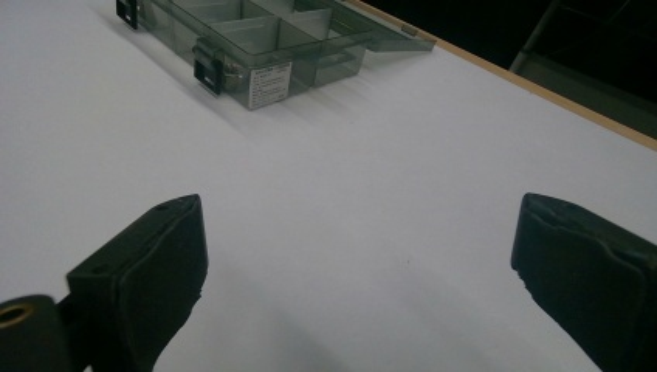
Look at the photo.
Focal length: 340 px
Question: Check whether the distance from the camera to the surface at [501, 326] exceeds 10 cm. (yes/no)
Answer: yes

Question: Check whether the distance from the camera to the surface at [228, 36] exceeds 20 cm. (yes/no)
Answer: yes

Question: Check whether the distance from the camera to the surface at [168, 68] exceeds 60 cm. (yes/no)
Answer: no

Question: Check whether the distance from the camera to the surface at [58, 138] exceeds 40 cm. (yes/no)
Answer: no

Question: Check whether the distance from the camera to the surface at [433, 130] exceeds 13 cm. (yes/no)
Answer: yes

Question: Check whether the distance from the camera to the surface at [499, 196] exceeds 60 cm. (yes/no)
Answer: no

